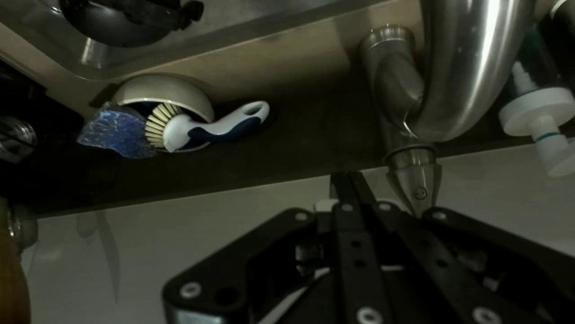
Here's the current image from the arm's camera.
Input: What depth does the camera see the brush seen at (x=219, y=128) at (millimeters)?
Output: Roughly 410 mm from the viewpoint.
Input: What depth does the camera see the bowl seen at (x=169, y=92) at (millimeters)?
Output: Roughly 384 mm from the viewpoint.
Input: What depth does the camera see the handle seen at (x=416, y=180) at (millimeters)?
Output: Roughly 285 mm from the viewpoint.
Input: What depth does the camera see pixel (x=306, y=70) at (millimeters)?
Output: Roughly 403 mm from the viewpoint.
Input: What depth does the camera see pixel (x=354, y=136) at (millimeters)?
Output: Roughly 436 mm from the viewpoint.
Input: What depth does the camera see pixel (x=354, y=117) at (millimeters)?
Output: Roughly 443 mm from the viewpoint.
